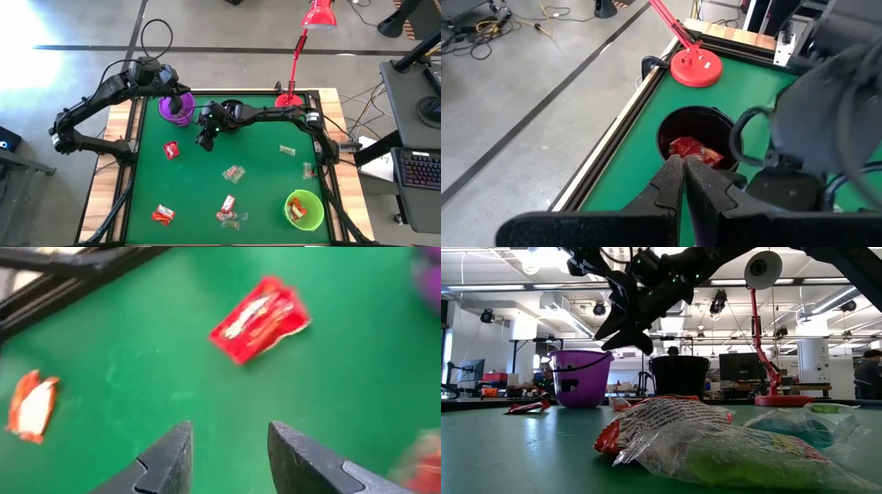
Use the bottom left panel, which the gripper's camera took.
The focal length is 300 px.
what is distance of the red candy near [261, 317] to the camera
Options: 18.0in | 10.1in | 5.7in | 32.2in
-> 10.1in
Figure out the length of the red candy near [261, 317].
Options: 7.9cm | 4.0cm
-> 7.9cm
